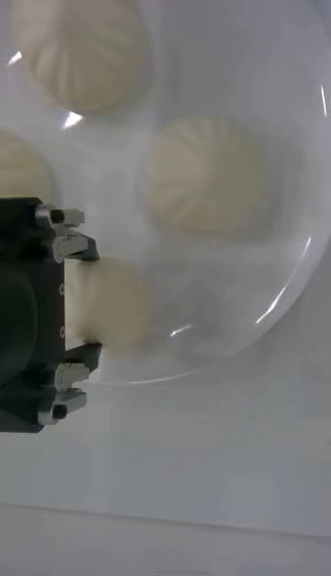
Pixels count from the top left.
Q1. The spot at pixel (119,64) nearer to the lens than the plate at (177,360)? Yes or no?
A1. Yes.

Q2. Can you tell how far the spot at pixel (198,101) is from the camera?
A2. 20.0 cm.

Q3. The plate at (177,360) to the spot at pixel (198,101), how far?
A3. 19.0 cm.

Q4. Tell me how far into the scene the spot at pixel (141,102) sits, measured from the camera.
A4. 20.4 cm.

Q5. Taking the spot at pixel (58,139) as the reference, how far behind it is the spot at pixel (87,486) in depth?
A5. 10.3 cm.

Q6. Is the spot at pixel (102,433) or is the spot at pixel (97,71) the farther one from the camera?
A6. The spot at pixel (102,433).

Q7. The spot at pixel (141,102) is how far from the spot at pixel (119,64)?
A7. 2.5 cm.

